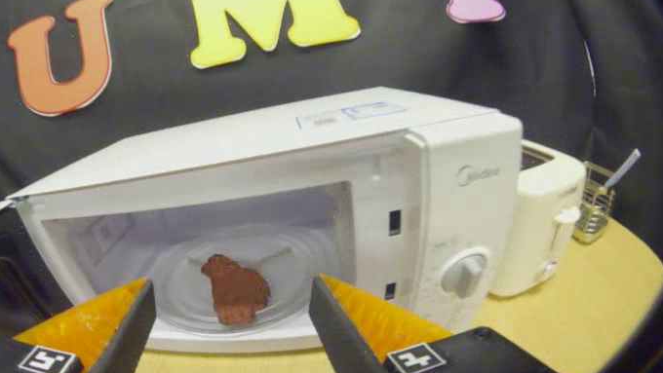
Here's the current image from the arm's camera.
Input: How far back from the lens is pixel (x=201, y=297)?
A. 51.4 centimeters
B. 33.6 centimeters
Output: B
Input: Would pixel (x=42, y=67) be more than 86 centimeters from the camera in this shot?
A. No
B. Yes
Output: A
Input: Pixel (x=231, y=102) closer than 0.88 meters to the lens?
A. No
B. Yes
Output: B
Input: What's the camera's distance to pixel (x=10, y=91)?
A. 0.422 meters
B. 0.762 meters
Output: A
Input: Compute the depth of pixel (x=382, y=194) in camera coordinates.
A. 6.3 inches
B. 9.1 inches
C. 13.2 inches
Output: B
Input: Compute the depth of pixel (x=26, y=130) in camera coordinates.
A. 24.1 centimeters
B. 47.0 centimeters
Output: B
